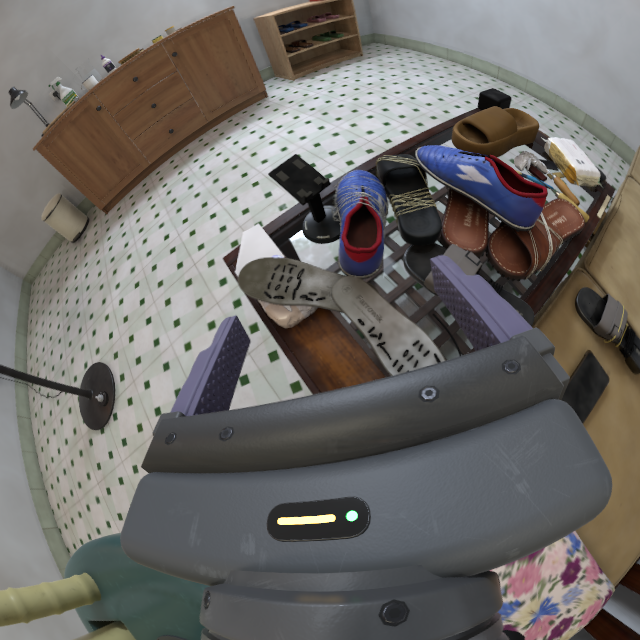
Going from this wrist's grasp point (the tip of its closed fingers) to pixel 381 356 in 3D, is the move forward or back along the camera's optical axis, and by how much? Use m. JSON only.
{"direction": "forward", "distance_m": 0.224}

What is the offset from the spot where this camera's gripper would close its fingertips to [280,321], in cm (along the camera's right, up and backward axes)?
(-6.6, -1.2, -25.5)

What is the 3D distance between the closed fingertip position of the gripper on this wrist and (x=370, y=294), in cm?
26.4

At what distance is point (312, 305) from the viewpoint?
1.325ft

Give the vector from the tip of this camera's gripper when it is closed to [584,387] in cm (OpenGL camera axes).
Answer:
(43.5, -12.3, -15.8)

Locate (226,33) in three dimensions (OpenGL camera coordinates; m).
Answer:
(-0.590, 1.809, -1.028)

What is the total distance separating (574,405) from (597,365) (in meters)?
0.09

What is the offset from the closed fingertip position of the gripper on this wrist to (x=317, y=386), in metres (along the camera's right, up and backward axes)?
(-0.011, -0.104, -0.235)

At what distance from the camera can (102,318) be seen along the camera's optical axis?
1.14 meters

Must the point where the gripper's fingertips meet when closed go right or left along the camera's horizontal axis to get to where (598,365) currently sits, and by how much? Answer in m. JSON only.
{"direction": "right", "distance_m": 0.480}

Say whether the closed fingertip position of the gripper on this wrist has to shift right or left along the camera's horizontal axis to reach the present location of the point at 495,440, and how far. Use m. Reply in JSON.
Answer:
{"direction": "right", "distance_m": 0.024}

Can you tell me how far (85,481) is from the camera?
84.5 cm

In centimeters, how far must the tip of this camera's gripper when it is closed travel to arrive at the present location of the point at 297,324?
27.9

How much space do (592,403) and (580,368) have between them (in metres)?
0.07

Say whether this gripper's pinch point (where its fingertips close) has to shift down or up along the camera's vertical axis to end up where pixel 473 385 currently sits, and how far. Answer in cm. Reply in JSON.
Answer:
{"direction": "down", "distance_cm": 2.4}

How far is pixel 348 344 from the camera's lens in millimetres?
399

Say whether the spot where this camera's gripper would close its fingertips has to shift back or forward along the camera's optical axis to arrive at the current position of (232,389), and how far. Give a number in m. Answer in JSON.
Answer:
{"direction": "back", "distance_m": 0.023}

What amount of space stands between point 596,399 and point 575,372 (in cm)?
7.0

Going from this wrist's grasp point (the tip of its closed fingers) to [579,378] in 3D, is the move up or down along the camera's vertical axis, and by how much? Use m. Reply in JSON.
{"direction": "down", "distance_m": 0.108}

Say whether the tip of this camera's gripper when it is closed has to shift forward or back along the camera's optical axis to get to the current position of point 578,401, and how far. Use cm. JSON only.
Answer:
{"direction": "forward", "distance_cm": 15.4}
